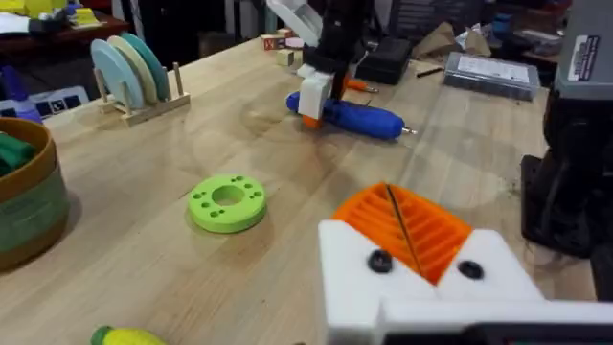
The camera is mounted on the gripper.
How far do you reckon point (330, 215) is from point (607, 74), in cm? Roughly 30.2 centimeters.
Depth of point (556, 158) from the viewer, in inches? Point (556, 158) sits about 15.5 inches away.
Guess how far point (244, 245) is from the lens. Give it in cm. Point (244, 245) sits about 37.3 centimeters away.
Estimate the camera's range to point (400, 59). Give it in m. Looks like 0.754 meters.
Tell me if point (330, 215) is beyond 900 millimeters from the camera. No
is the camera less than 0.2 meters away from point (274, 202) No
